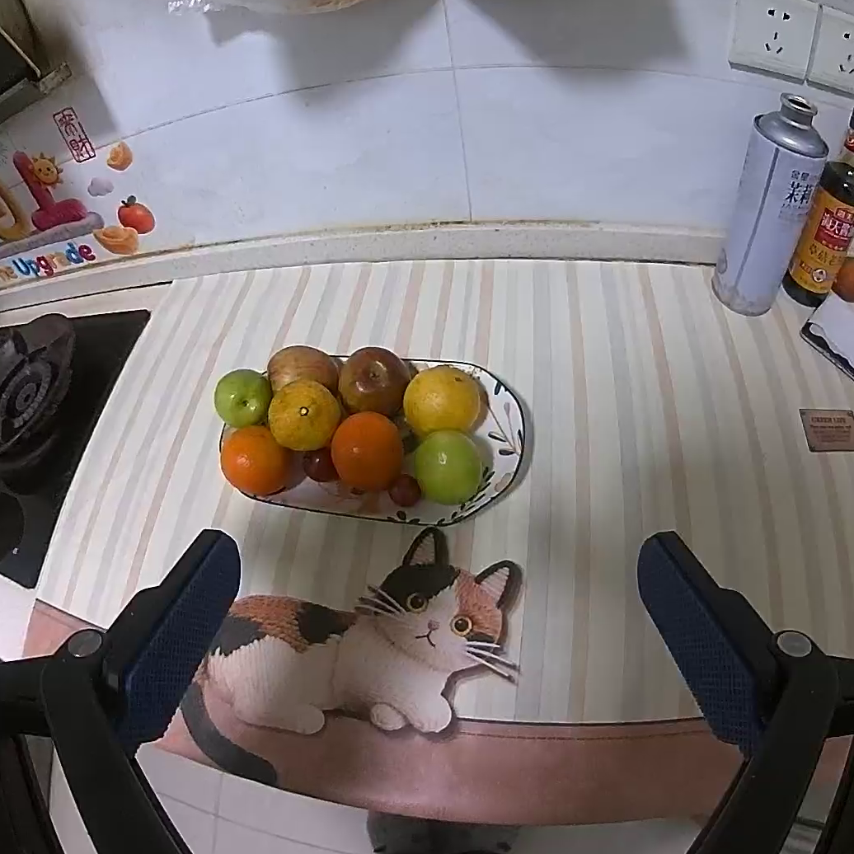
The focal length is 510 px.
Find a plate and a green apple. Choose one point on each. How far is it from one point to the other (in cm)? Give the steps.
Plate: at (502, 437), depth ≈ 42.6 cm
Green apple: at (447, 459), depth ≈ 37.2 cm
Difference in the image plane ≈ 4.9 cm
Depth difference = 42.6 - 37.2 = 5.4 cm
Total distance = √(difference in the image plane² + depth difference²) = √(4.9² + 5.4²) = 7.3 cm
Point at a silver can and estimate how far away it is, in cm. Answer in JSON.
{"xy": [785, 154], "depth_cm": 33.2}
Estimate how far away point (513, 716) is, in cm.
30.8
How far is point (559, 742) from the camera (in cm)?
29.2
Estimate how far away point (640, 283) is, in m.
0.532
